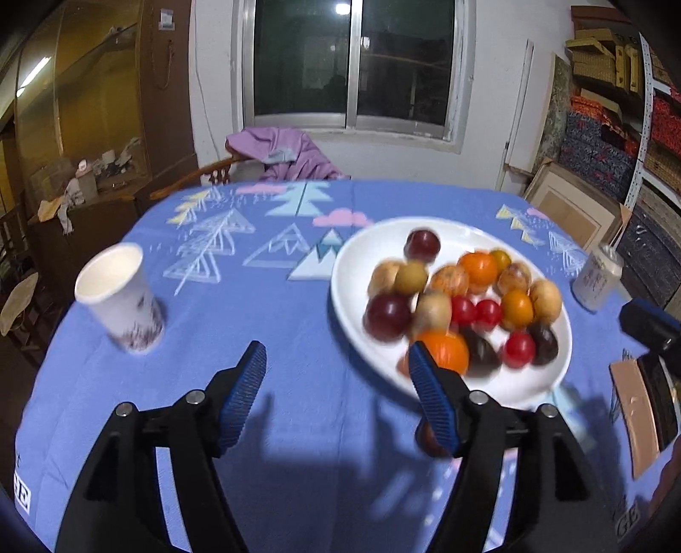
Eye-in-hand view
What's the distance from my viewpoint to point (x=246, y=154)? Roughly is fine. ~898 millimetres
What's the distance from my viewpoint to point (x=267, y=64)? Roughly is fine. ~964 millimetres
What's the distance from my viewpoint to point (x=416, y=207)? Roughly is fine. ~417 millimetres
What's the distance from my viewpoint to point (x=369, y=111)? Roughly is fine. ~1137 millimetres
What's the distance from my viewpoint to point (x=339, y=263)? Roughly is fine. ~240 millimetres
